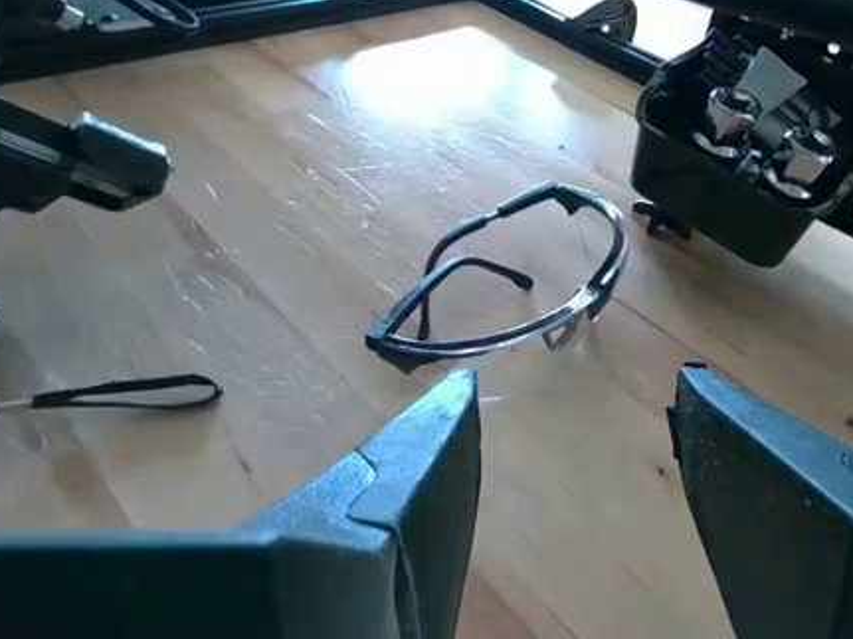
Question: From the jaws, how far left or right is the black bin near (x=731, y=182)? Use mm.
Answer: 79mm to the right

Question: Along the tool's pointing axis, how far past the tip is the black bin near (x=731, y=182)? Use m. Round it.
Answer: 0.18m

